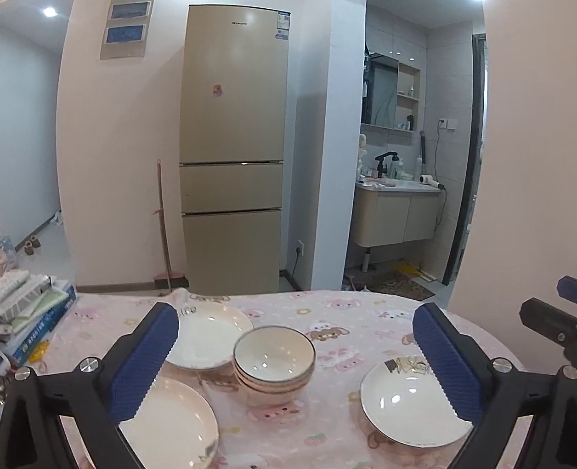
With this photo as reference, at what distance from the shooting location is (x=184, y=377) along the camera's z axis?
0.41 meters

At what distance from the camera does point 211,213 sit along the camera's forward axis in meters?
1.36

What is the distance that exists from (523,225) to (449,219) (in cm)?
170.0

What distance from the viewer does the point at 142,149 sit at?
153.9cm

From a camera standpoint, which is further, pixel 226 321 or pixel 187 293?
pixel 187 293

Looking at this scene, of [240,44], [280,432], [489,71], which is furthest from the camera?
[240,44]

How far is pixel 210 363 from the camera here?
0.45m

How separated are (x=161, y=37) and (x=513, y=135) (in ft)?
6.19

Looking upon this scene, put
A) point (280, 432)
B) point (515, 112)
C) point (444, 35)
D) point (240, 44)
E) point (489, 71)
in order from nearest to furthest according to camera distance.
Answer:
point (280, 432)
point (515, 112)
point (489, 71)
point (240, 44)
point (444, 35)

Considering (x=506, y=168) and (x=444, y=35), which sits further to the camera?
(x=444, y=35)

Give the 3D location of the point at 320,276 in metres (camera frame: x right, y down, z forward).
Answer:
(0.210, 0.271, 1.820)

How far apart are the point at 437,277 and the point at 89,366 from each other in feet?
8.50

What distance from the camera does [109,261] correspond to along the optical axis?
5.557 feet

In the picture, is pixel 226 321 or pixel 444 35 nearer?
pixel 226 321

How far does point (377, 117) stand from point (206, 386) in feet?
7.07

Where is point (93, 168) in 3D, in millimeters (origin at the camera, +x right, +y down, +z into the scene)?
(-1256, -404, 1467)

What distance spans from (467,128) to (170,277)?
240.8cm

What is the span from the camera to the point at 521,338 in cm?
51.9

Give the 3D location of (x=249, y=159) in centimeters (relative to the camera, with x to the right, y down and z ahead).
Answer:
(-19.0, -36.3, 133.1)

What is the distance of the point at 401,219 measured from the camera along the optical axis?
6.172 feet

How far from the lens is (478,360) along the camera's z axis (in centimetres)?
6.6

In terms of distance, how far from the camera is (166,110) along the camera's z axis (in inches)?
59.50

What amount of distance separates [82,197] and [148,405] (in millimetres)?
1713
